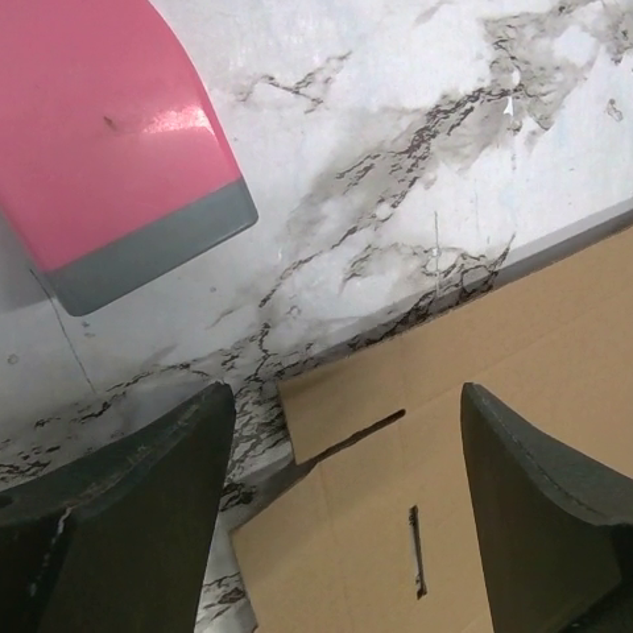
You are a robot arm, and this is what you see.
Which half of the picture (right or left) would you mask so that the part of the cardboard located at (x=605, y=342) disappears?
right

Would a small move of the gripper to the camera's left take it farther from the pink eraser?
no

